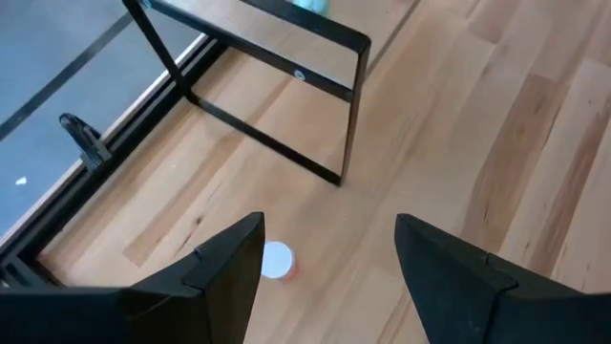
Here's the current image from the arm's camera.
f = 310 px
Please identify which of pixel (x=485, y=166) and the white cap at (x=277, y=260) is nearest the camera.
The white cap at (x=277, y=260).

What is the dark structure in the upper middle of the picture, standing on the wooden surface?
A black metal frame

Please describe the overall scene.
The photo looks down on a light wooden surface with visible plank patterns, with two black gripper fingers at the bottom edge. A small round item with a white top and an orange side stands near the left finger, and a black metal frame stands beyond it. A bluish-grey area lies at the upper left, and part of a teal object is visible at the top edge.

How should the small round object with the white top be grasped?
It should be gripped gently around its sides, with care taken not to tip it over.

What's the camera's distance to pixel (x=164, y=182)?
32.1cm.

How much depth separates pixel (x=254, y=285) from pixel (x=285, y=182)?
22.4cm.

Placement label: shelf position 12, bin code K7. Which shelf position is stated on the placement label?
Shelf position 12

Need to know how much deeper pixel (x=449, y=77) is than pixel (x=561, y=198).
5.8cm.

